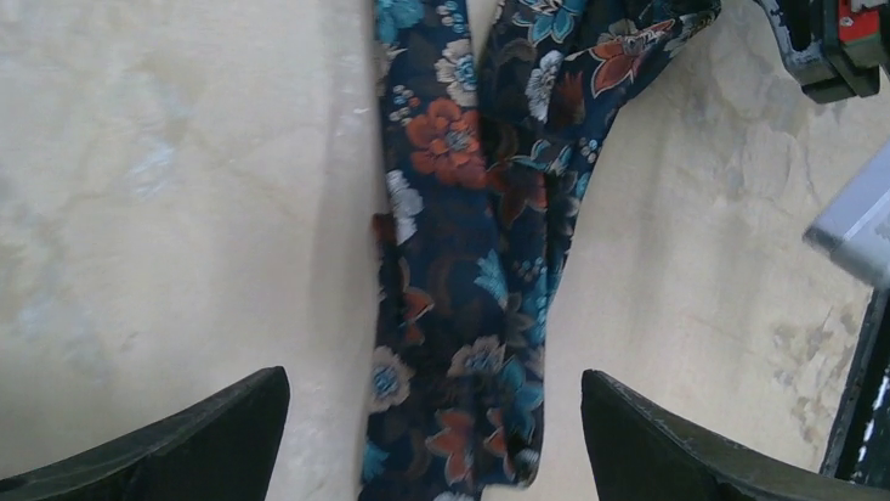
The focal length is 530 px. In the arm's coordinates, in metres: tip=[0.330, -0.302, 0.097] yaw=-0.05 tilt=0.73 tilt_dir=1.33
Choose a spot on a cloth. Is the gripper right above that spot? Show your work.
Cloth: pixel (495, 124)
Spot straight below the gripper: (411, 331)
Error right in the picture ≈ 0.035 m
Error up in the picture ≈ 0.085 m
Picture right, in the arm's axes = (cos(yaw), sin(yaw)) = (cos(-0.05), sin(-0.05)) = (0.999, -0.050)
Picture up, in the arm's axes = (-sin(yaw), cos(yaw)) = (0.050, 0.999)
Move = error right * picture right + error up * picture up = 0.035 * (0.999, -0.050) + 0.085 * (0.050, 0.999) = (0.039, 0.083) m
Target = tip + move = (0.330, -0.302) + (0.039, 0.083) = (0.369, -0.219) m
Distance to move = sqrt(0.039^2 + 0.083^2) = 0.092 m
Lined up (within 0.02 m)? 0.092 >= 0.02, so no
